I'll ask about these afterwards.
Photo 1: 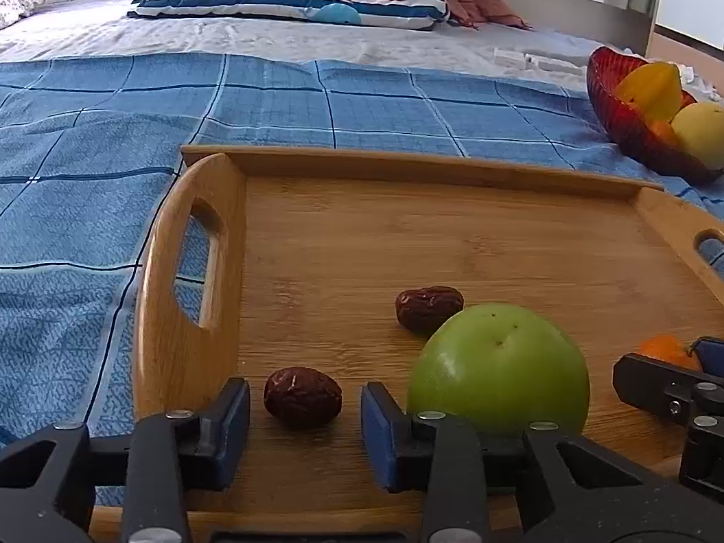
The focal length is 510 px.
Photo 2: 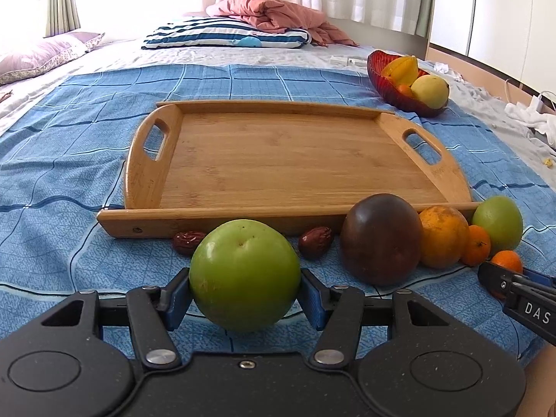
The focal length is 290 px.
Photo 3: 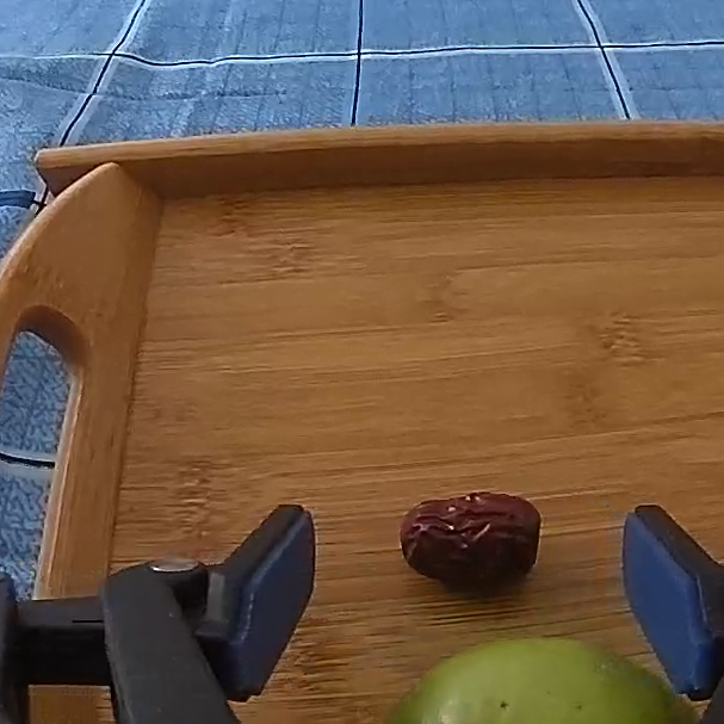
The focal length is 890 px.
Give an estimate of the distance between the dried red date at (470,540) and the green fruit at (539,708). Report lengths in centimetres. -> 6.5
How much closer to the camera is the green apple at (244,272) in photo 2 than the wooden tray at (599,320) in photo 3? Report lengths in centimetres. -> 12.9
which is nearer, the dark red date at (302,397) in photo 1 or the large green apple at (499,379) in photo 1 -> large green apple
